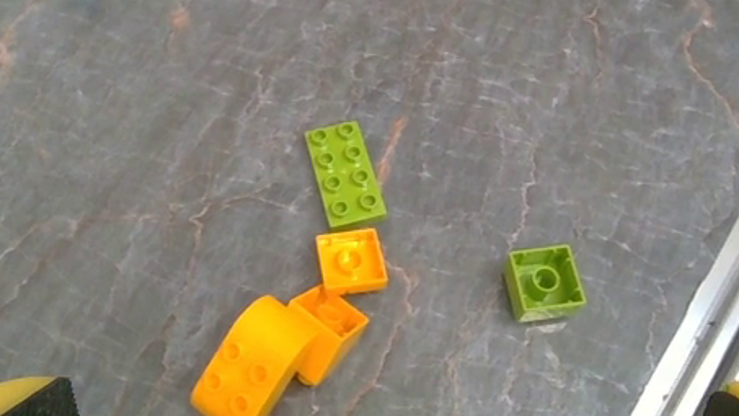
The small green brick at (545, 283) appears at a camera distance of 33 cm.
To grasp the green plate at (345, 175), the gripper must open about 3 cm.
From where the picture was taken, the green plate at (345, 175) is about 36 cm away.
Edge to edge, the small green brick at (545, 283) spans 4 cm.
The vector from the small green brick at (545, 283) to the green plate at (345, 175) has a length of 12 cm.
